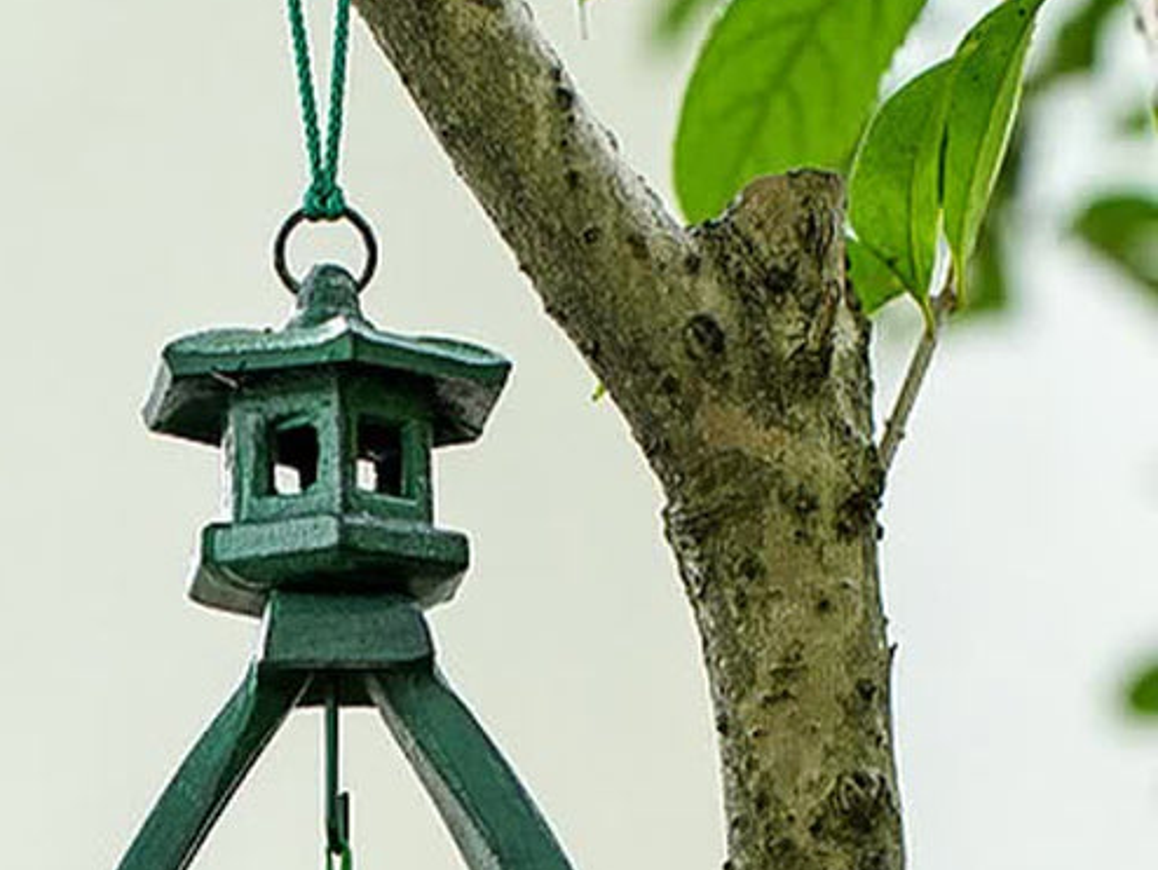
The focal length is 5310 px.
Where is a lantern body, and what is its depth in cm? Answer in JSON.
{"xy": [324, 449], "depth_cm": 86.6}
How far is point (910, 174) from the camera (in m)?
0.917
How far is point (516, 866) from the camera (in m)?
0.839
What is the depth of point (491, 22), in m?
0.859
